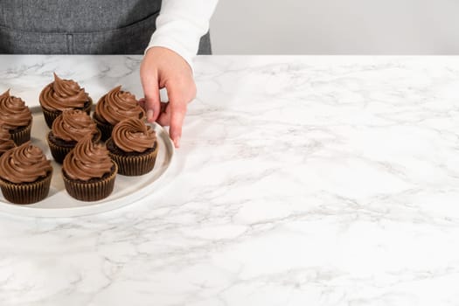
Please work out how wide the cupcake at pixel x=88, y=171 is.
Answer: Around 7 centimetres
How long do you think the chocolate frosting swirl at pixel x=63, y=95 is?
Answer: Around 6 centimetres
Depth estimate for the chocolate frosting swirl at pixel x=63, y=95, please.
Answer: Around 136 centimetres
